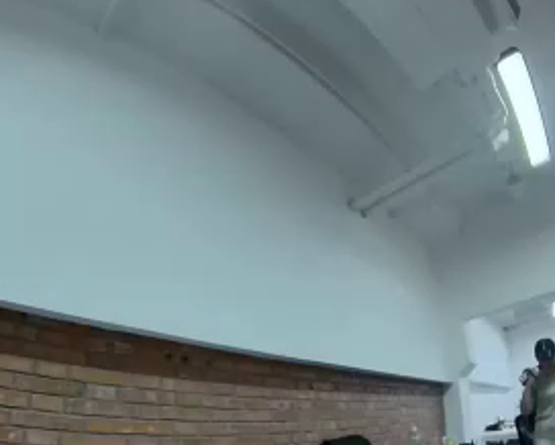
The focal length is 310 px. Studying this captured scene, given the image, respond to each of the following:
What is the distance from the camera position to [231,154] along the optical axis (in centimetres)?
179.5

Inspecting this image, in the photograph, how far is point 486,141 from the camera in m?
2.190

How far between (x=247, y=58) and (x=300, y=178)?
856mm

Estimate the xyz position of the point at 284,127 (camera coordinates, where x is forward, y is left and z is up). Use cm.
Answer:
(240.1, -6.1, 71.4)

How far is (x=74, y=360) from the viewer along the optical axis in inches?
32.76

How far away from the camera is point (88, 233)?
0.975 metres

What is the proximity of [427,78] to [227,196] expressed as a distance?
140.5 cm

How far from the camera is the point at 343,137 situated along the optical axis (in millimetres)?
2551

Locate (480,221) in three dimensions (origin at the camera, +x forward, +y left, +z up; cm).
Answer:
(364.0, -248.4, 12.5)

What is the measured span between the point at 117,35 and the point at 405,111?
2.095 metres

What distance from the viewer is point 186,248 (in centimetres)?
125.0

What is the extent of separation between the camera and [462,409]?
2.695 meters

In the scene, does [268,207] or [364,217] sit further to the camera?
[364,217]

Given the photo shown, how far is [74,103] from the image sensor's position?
1215mm

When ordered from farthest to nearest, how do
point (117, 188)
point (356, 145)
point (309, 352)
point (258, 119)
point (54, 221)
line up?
point (356, 145), point (258, 119), point (309, 352), point (117, 188), point (54, 221)

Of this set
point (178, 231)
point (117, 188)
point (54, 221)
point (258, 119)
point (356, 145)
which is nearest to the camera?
point (54, 221)

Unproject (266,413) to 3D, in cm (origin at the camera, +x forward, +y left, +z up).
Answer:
(126.0, 2.8, -88.6)

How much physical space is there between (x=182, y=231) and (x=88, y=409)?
799 millimetres

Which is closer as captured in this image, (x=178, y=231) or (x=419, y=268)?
(x=178, y=231)

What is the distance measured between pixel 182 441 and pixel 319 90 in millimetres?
2270

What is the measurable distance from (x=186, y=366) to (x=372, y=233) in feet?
6.685

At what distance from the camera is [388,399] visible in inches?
80.90

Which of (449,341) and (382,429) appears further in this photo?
(449,341)
